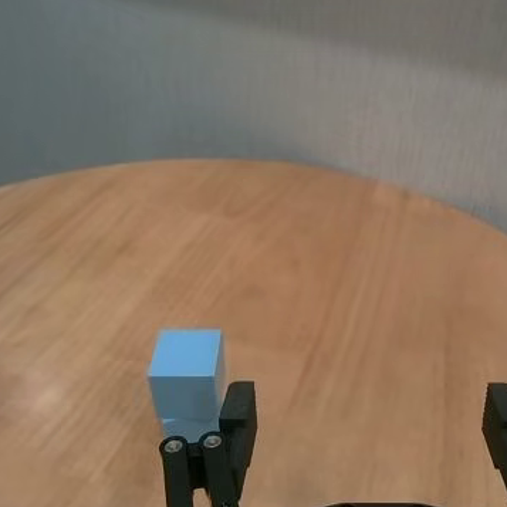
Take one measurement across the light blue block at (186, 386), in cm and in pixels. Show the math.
True size ≈ 4.4 cm
Opposite edges: (186, 330), (186, 419)
Size in pixels = 419 - 330 = 89 px
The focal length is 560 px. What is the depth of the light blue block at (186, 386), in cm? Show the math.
Depth = focal length * true size / size in pixels = 560 * 4.4 / 89 = 27.7 cm
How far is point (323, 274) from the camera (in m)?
0.416
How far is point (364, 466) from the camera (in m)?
0.286
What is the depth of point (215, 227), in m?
0.457
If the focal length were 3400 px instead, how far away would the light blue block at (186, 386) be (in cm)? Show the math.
Depth = focal length * true size / size in pixels = 3400 * 4.4 / 89 = 168.1 cm
